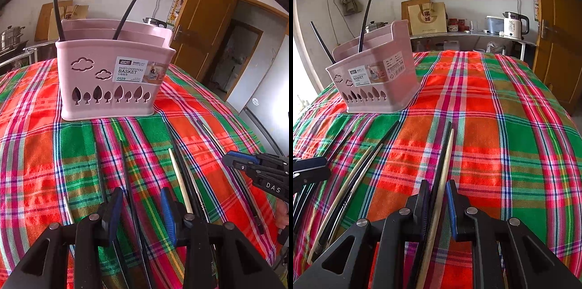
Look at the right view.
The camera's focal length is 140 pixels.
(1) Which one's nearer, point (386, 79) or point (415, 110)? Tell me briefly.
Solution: point (386, 79)
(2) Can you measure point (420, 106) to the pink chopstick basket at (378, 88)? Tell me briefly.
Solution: That's roughly 2.8 inches.
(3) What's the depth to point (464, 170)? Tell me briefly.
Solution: Maybe 5.3 inches.
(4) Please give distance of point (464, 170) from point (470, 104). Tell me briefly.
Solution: About 4.3 inches.
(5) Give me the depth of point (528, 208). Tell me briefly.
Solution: The camera is 3.9 inches from point (528, 208).
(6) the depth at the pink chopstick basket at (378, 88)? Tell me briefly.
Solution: Approximately 7.2 inches.
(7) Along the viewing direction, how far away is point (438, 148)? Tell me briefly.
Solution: It's roughly 6.1 inches from the lens.
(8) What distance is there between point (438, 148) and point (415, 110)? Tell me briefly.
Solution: They're about 3.1 inches apart.
